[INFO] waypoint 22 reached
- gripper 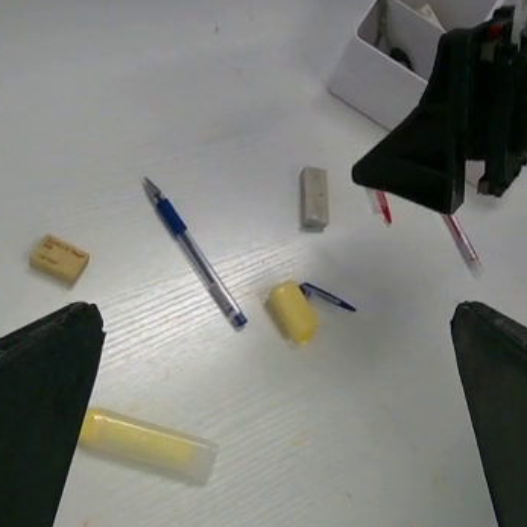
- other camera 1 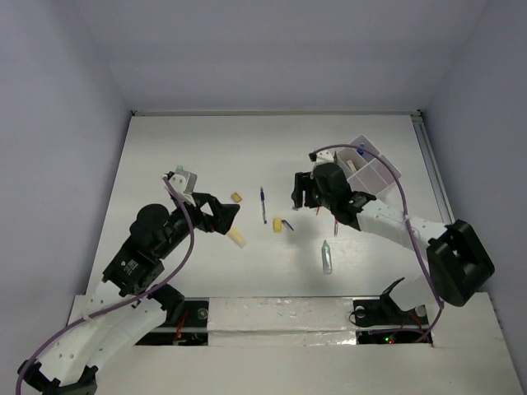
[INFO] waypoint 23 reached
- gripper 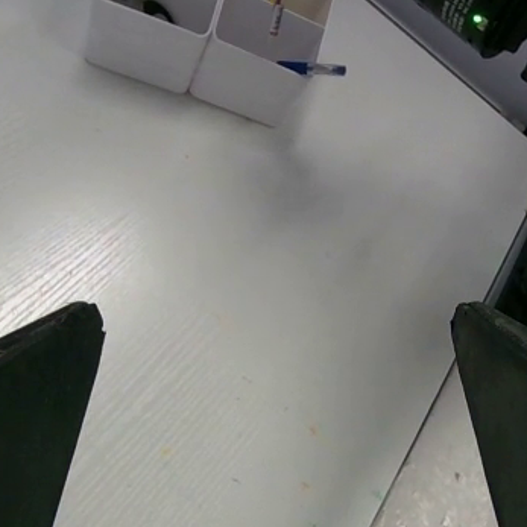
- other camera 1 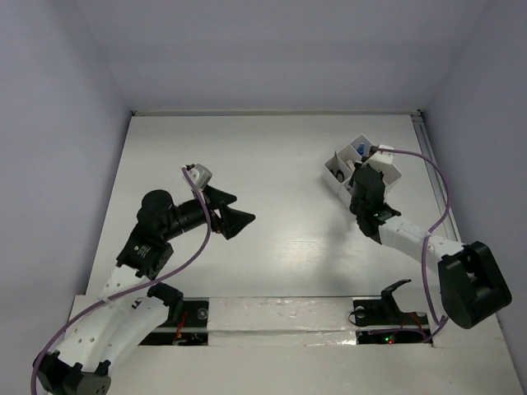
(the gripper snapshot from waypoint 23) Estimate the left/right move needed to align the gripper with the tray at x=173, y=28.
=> Left 9.2 cm
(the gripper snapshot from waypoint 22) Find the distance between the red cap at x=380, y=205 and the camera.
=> 52.3 cm
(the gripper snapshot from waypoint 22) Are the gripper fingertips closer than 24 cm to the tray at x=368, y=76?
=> No
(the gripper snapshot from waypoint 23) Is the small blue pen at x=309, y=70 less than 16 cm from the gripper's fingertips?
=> No
